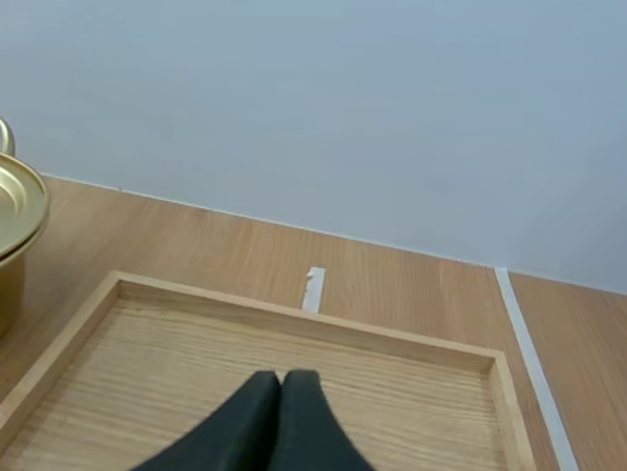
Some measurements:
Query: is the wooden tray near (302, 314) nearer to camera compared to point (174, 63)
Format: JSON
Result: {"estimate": true}
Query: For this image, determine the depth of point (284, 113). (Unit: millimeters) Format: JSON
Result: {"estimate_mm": 456}
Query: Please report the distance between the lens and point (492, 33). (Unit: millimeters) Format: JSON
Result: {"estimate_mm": 406}
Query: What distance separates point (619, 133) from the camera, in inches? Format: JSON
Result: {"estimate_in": 16.9}
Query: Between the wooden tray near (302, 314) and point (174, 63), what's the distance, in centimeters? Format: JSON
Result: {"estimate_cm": 23.2}
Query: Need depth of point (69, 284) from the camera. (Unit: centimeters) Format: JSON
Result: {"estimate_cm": 38.3}
